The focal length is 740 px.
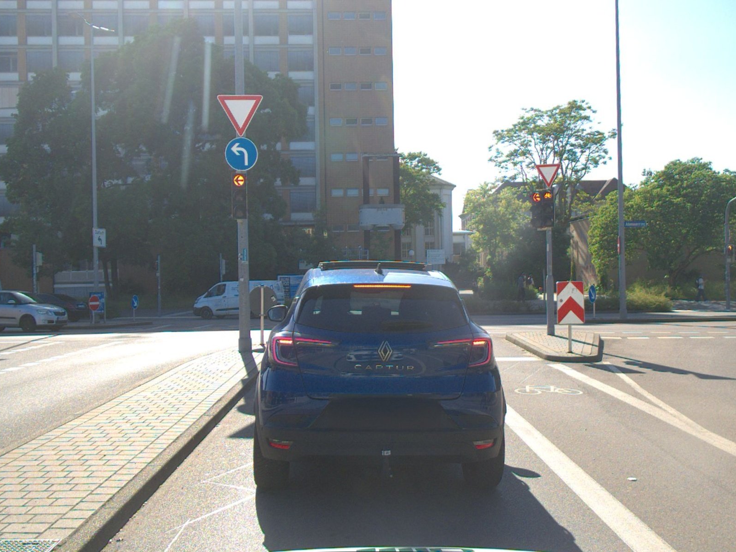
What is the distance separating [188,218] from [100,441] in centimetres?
4729

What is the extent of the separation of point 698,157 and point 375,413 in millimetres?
48212

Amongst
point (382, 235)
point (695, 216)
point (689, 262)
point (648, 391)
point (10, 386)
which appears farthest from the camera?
point (382, 235)

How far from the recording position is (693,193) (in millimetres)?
45722

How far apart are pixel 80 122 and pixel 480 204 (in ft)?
140

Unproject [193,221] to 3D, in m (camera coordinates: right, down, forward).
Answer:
(-12.32, -3.67, 52.49)

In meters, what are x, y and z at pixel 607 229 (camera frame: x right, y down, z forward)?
(15.17, -2.82, 46.89)

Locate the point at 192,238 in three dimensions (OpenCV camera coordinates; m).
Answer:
(-11.95, -2.44, 50.72)

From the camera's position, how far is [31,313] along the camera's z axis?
26793mm

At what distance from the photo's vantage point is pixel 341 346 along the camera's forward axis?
188 inches

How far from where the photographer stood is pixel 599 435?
7146 millimetres

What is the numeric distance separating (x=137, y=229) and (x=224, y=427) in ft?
145

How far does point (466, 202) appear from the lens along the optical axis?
7972 centimetres

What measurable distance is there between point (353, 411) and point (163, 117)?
159 feet

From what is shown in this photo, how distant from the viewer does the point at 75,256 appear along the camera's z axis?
53.4 meters

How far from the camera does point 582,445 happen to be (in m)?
6.77

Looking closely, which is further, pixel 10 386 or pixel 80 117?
pixel 80 117

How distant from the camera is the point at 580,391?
9.75 meters

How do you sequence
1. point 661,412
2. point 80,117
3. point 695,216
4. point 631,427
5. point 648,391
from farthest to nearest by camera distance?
point 80,117
point 695,216
point 648,391
point 661,412
point 631,427

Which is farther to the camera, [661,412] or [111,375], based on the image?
[111,375]

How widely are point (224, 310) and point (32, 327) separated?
13433 millimetres

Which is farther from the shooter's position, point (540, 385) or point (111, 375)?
point (111, 375)

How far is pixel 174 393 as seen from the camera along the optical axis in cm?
872
